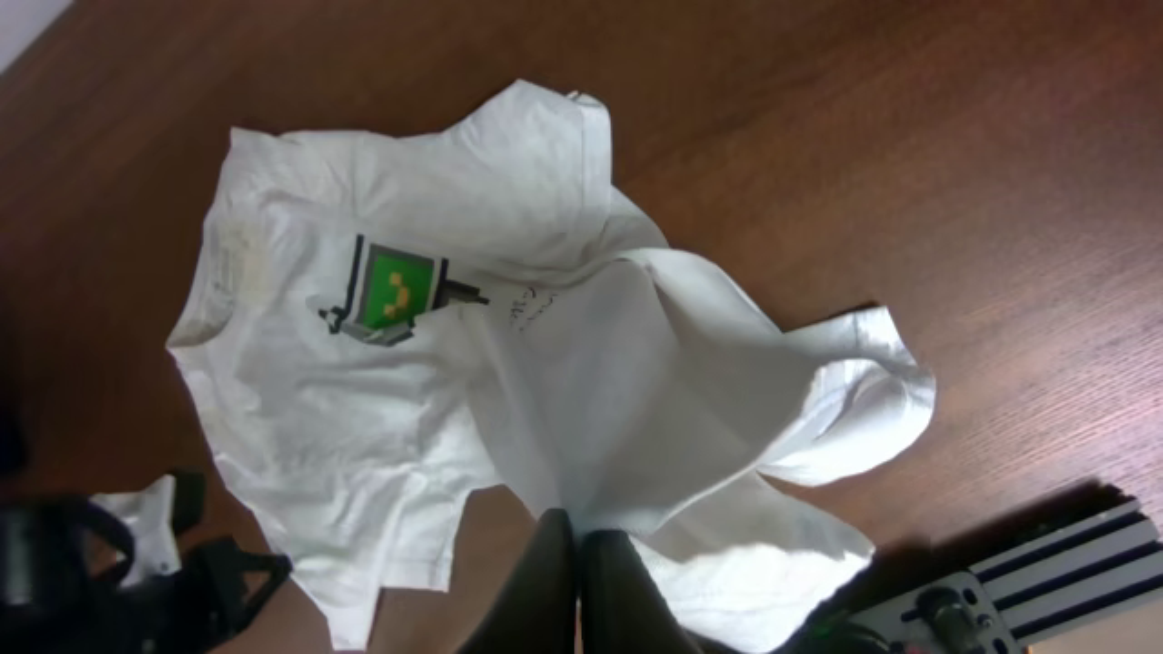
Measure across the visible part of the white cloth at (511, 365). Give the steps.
Actual span ≈ 57.3 cm
Edge pixels: (178, 362), (920, 369)
Span in pixels = √((920 − 178)² + (369 − 362)²) = 742 px
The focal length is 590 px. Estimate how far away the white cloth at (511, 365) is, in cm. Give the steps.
Depth = focal length × actual span ÷ span in pixels = 590 × 57.3 ÷ 742 = 45.6 cm
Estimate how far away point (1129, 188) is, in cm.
35.5
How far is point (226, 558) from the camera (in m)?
0.410
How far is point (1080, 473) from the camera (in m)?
0.371
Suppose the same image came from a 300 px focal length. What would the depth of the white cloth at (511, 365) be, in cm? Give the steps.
Depth = focal length × actual span ÷ span in pixels = 300 × 57.3 ÷ 742 = 23.2 cm
